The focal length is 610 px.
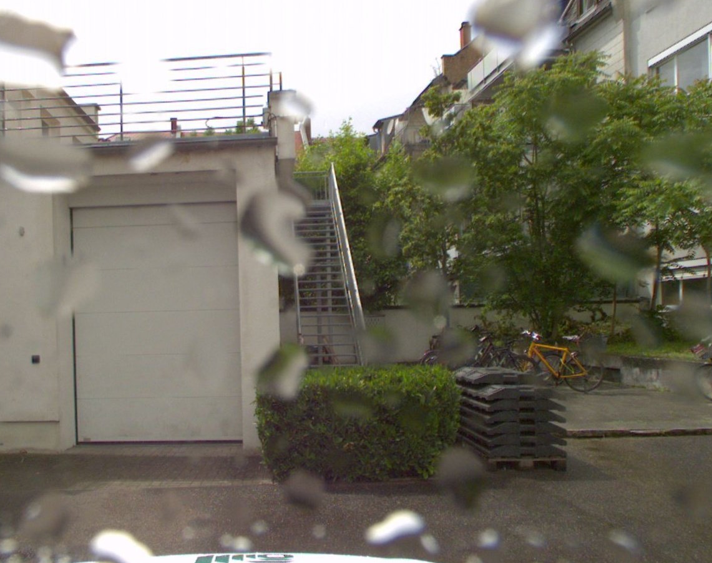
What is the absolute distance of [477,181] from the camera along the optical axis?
15983mm

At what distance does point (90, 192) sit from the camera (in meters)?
8.21

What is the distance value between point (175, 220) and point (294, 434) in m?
4.07

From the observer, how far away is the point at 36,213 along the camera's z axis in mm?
7489

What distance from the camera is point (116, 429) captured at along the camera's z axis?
319 inches

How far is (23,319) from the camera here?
24.0 feet

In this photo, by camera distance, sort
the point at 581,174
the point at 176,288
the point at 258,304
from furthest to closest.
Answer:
the point at 581,174
the point at 176,288
the point at 258,304

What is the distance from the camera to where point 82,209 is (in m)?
8.22

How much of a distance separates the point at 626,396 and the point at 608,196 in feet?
16.7

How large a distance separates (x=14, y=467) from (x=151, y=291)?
2965 millimetres

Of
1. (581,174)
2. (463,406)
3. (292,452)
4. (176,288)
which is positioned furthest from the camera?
(581,174)

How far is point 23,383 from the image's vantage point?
730 centimetres

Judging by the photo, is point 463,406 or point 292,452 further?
point 463,406

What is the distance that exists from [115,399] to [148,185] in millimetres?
3062

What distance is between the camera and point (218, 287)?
8445mm

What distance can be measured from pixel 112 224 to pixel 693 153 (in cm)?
1160

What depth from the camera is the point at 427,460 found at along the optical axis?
19.8 ft

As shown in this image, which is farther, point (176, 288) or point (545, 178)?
point (545, 178)

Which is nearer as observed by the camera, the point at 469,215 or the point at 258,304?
the point at 258,304

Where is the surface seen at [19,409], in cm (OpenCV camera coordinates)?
(-447, 167, 725)

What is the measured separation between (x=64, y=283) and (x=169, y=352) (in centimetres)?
174

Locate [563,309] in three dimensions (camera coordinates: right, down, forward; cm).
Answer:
(518, 78, 1716)

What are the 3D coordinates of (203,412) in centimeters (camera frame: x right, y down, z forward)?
(-220, 184, 828)
